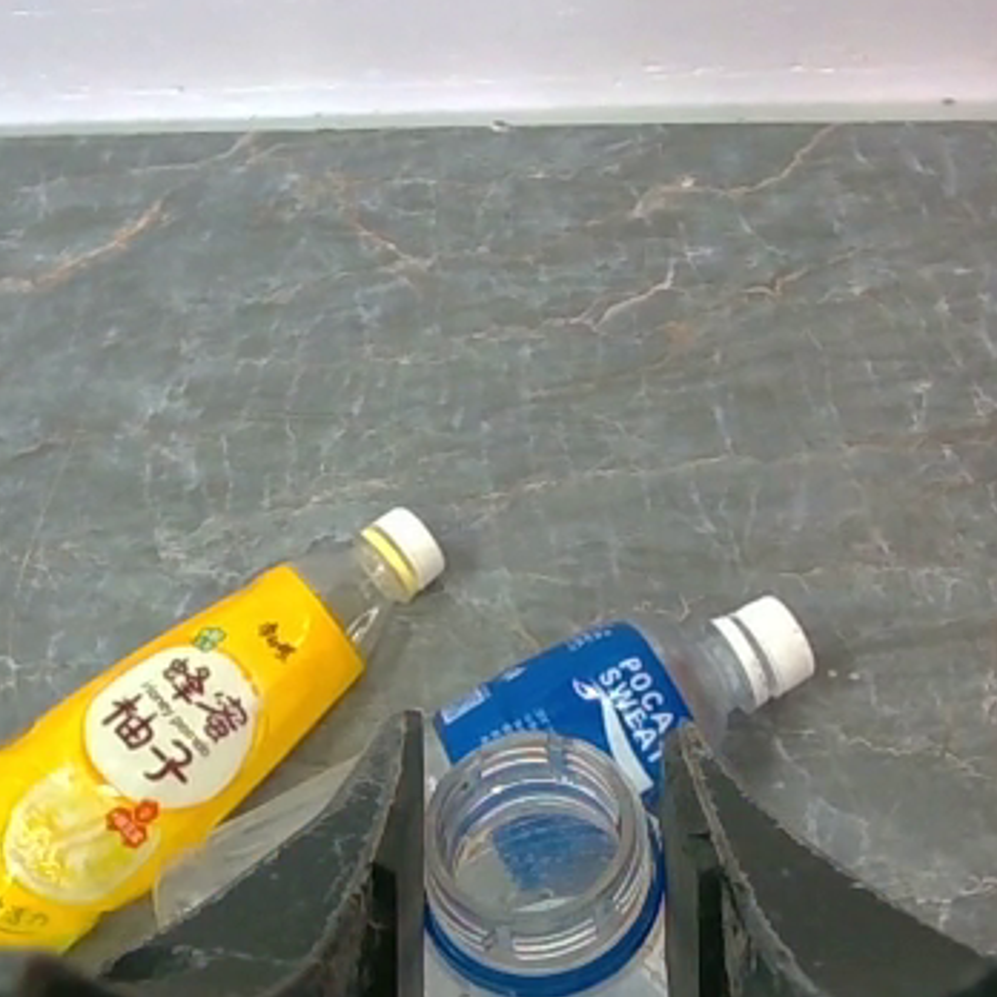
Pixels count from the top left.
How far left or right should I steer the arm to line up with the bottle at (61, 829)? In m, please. left 0.153 meters
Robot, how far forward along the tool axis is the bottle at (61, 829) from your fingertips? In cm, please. 8.8 centimeters
